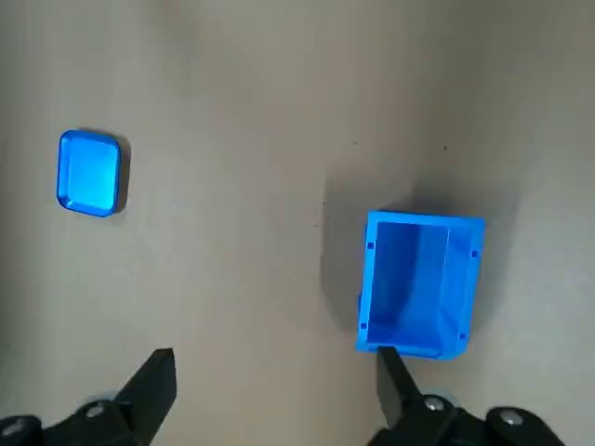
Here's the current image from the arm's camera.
From the fingertips, the distance to the small blue tray at (89, 174) comes to 44.2cm.
In the photo, the blue box at (418, 283) is found to the right of the gripper.
Counting only the direction the gripper points, the blue box at (418, 283) is ahead of the jaw tips by 28.4cm.
